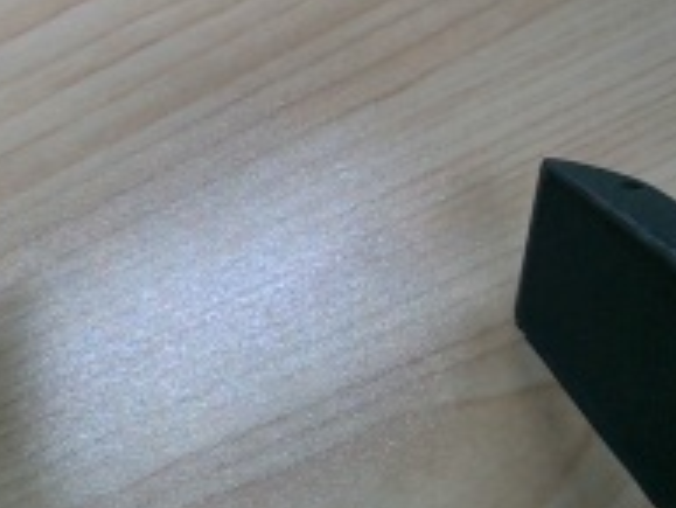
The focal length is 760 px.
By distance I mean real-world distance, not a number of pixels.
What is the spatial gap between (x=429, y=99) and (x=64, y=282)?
68 mm

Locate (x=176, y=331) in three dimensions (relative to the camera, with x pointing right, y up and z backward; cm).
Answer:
(-2.4, -1.1, -10.8)

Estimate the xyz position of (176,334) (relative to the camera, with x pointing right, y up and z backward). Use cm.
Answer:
(-2.3, -1.2, -10.8)

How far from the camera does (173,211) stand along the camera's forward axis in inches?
4.58

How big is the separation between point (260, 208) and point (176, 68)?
0.101 feet

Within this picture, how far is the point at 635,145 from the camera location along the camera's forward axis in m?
0.136

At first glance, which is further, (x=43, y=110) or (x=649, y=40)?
(x=649, y=40)

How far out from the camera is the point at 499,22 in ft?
0.471

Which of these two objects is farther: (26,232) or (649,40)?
(649,40)

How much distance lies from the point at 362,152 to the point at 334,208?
1.2 cm

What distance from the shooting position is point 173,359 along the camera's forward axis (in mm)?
106

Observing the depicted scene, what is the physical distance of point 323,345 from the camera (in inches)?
4.39

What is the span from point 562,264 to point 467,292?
0.077 feet

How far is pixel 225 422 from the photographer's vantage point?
10.4 centimetres

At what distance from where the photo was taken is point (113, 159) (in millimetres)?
119

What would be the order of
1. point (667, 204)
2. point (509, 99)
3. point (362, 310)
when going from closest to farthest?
point (667, 204)
point (362, 310)
point (509, 99)

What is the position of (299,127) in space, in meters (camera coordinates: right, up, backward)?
(-0.007, 0.021, -0.127)

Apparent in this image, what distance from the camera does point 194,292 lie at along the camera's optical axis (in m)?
0.111

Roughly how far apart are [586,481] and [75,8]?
0.112m

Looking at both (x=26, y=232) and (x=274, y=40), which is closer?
(x=26, y=232)

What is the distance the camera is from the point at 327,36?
13.6cm

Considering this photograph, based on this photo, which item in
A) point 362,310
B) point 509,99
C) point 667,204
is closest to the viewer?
point 667,204
